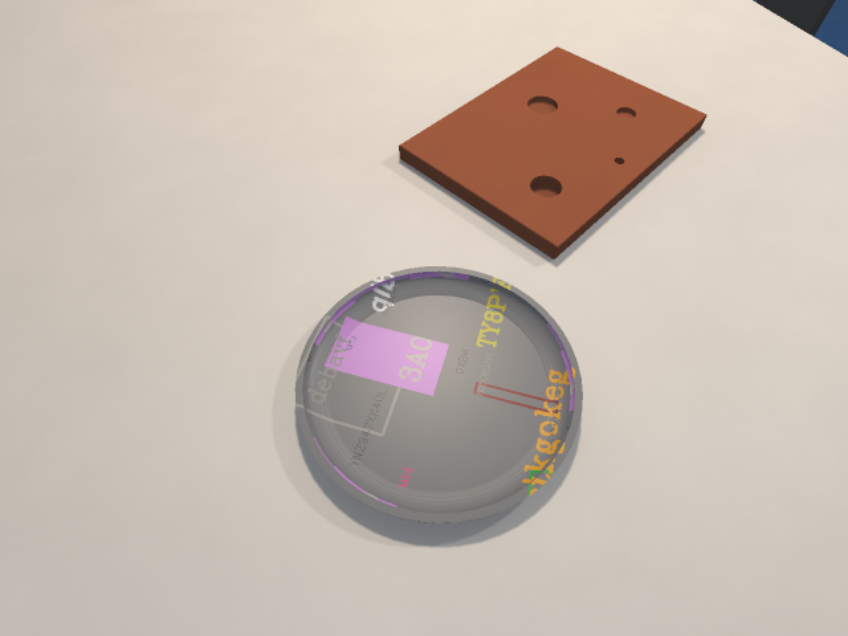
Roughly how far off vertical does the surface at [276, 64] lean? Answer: 90 deg.
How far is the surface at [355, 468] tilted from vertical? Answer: 70 deg.
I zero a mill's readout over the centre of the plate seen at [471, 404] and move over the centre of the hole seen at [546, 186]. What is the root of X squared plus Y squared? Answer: 6.1 inches.
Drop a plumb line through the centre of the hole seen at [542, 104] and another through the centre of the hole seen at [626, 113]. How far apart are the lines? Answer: 2.4 inches.
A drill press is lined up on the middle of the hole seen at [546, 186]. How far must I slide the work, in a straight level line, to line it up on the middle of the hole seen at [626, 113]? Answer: 4.2 inches.
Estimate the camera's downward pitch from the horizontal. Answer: 55 deg.
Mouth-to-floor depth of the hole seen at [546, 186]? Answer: 0.3 inches.
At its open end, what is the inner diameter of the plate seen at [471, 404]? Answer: 5.3 inches.
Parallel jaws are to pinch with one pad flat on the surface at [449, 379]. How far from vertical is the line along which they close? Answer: 0 deg.
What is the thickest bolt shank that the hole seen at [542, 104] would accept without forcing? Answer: 0.9 inches.
